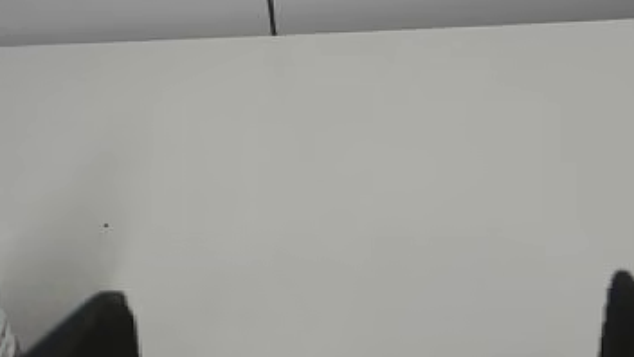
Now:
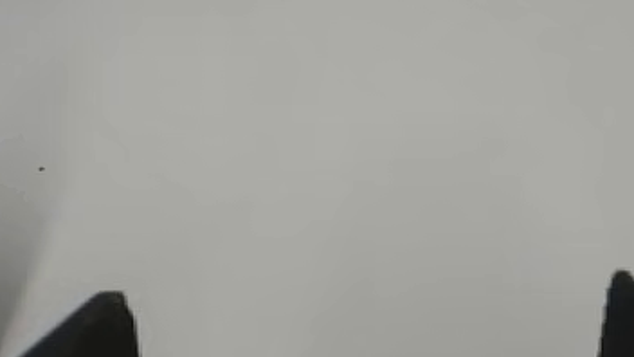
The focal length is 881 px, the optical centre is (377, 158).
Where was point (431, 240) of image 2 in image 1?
[457, 282]
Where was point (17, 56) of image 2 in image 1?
[81, 128]
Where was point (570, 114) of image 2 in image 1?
[583, 169]
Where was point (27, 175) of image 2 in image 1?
[93, 230]
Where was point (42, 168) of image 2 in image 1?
[105, 224]
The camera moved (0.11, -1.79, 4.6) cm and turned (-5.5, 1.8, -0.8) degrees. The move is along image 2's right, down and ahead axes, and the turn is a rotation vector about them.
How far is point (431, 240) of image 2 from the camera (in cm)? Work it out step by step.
Match in image 1: (457, 282)
Lens distortion: small
Corrected for the turn = (457, 282) rotated by (5.5, -1.8, 0.8) degrees = (427, 197)
Parallax in y = 197 − 240 = -43 px
Pixels from centre = 197 − 158 = 39 px
Depth = (focal length × move down − pixels from centre × move ahead) ÷ parallax = (881 × (-1.79) − 39 × 4.6) ÷ (-43) = (-1576.99 − 179.4) ÷ (-43) = -1756.39 ÷ (-43) = 40.8 cm
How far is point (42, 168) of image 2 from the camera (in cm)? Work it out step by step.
Match in image 1: (105, 224)
Lens distortion: small
Corrected for the turn = (105, 224) rotated by (5.5, -1.8, 0.8) degrees = (75, 136)
Parallax in x = 75 − 42 = 33 px
Pixels from centre = 75 − 377 = -302 px
Depth = (focal length × move right − pixels from centre × move ahead) ÷ parallax = (881 × 0.11 − (-302) × 4.6) ÷ 33 = (96.91 − (-1389.2)) ÷ 33 = 1486.11 ÷ 33 = 45.0 cm
